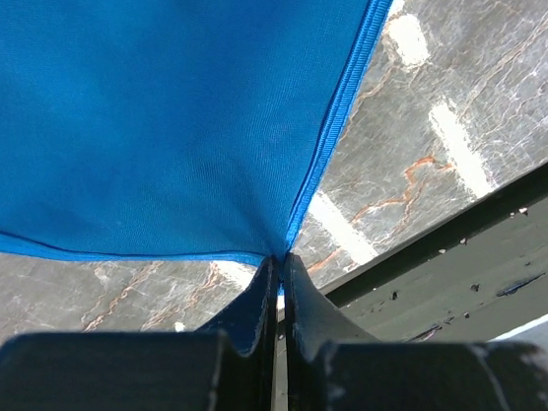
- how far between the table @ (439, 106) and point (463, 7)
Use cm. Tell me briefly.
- The distance separating the table @ (439, 106) and point (463, 7) is roughly 3.5 centimeters.
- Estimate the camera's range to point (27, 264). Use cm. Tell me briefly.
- From where the picture was taken, point (27, 264) is about 17.1 centimeters away.
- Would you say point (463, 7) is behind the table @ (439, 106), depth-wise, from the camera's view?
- no
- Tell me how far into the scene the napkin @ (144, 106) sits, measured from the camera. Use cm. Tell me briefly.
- The distance between the lens and the napkin @ (144, 106) is 13.3 centimeters.
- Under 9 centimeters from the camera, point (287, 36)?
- no
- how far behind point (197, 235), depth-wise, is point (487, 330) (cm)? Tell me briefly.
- Measured from the camera, point (487, 330) sits behind point (197, 235) by 8.6 centimeters.
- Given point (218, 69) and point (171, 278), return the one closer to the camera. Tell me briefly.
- Checking point (218, 69) against point (171, 278), the one with less depth is point (218, 69).
